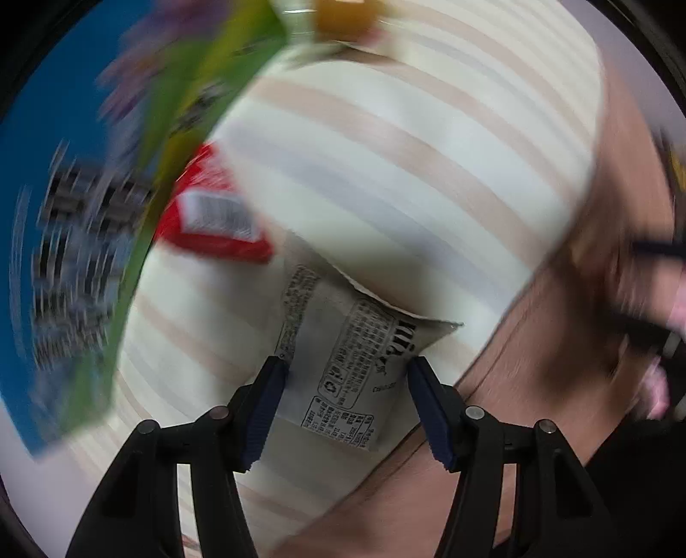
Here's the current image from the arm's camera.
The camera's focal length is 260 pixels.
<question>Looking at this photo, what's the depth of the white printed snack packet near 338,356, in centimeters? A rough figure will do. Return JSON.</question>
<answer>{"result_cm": 11}</answer>
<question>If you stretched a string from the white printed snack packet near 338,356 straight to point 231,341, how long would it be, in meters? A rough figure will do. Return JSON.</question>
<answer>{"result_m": 0.05}</answer>
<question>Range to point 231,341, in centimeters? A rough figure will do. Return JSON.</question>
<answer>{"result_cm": 12}</answer>
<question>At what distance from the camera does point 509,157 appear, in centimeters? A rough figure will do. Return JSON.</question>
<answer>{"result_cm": 10}</answer>
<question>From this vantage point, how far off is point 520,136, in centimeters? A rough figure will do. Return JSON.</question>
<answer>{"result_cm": 10}</answer>
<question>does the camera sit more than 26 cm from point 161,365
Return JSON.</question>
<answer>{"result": false}</answer>
